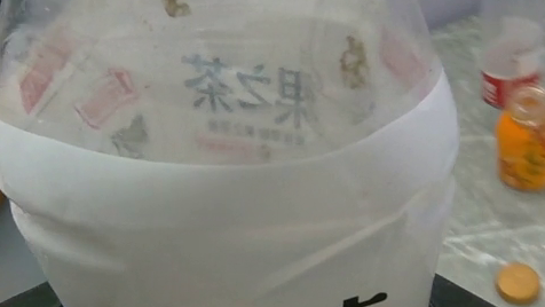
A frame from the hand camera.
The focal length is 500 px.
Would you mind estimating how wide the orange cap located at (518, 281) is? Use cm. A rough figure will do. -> About 4 centimetres
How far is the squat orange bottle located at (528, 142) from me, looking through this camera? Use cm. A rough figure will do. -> About 50 centimetres
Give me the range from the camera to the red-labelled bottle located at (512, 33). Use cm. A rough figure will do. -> About 50 centimetres
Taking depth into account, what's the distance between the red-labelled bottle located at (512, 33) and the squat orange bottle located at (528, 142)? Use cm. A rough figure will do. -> About 11 centimetres
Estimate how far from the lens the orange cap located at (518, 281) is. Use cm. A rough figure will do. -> About 48 centimetres
